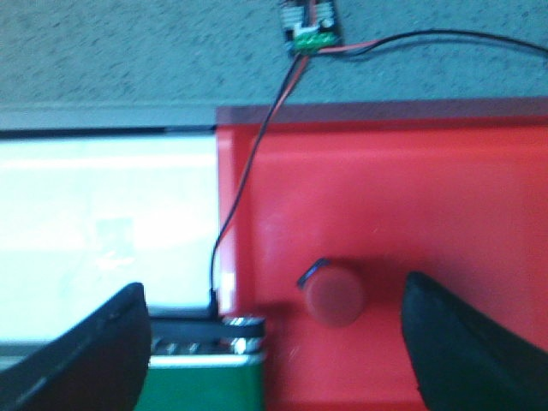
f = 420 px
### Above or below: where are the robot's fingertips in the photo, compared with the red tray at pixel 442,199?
In the photo, the robot's fingertips are below the red tray at pixel 442,199.

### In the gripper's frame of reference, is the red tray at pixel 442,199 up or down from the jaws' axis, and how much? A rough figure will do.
The gripper should go 5 cm down.

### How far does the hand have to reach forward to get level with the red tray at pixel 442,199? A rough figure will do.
Approx. 21 cm.

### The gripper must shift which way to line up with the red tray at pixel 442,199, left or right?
Right, as far as I can tell.

